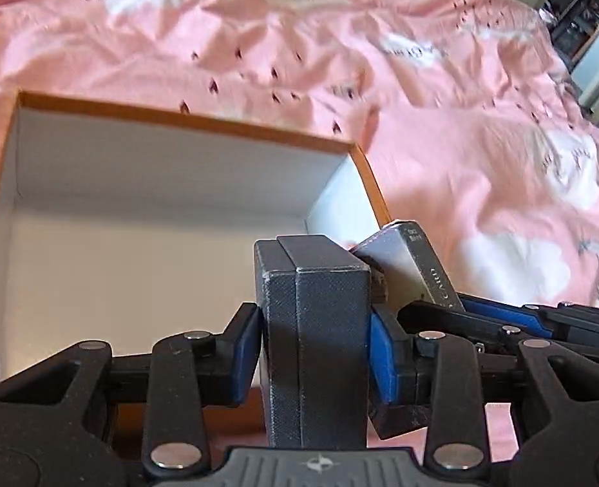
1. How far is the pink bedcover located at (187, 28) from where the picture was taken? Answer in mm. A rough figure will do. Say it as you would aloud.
six hundred three millimetres
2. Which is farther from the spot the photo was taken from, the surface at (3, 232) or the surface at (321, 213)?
the surface at (321, 213)
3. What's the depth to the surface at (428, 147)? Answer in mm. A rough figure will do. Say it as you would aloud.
five hundred forty millimetres
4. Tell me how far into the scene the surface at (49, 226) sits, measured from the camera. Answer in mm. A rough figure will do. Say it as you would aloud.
three hundred seventy-two millimetres
